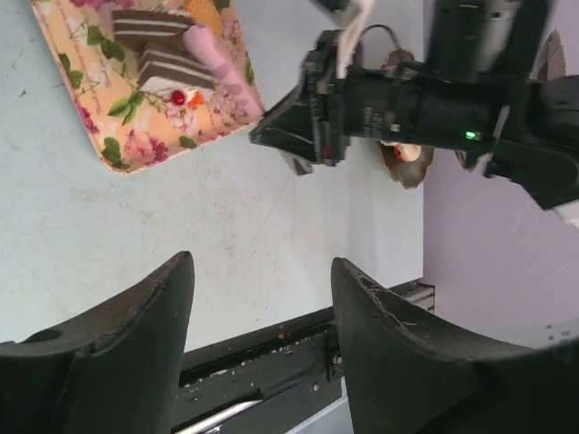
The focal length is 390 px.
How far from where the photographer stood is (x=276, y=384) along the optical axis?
0.515 meters

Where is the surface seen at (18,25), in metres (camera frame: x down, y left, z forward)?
(-0.150, 0.212, 0.290)

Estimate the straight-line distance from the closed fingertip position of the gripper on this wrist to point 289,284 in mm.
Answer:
397

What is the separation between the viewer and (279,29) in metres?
0.512

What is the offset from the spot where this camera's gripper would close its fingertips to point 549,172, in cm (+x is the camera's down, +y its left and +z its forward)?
(-4.8, -18.3, 11.7)

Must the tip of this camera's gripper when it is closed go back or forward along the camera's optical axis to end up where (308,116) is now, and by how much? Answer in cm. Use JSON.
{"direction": "forward", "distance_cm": 18.6}

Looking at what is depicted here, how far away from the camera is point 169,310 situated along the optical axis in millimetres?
106

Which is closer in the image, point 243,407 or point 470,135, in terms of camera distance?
point 470,135

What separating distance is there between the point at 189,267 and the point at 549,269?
2.699ft

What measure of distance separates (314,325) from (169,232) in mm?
291

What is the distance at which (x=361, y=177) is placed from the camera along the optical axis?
0.669m

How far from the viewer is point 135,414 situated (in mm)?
80

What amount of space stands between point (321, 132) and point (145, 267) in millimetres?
212

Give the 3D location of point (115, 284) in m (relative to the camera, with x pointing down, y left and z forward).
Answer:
(0.063, 0.162, 0.352)

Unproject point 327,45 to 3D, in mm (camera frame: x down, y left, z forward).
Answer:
(-133, -29, 303)

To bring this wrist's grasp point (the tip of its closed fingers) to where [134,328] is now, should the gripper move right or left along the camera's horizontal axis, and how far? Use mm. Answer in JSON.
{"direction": "left", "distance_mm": 21}

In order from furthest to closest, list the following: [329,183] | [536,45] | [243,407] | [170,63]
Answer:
[329,183], [243,407], [170,63], [536,45]

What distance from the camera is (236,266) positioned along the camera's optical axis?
46.5 cm

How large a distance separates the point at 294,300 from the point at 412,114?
325 mm

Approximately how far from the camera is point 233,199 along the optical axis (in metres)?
0.460

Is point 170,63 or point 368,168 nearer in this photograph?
point 170,63

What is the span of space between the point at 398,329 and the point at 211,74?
33.6 centimetres

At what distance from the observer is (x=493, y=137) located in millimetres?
276

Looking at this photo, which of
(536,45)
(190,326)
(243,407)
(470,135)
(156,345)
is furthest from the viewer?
(243,407)

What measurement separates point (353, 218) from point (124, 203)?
395mm

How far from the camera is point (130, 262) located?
14.29 inches

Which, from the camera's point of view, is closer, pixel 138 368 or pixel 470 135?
pixel 138 368
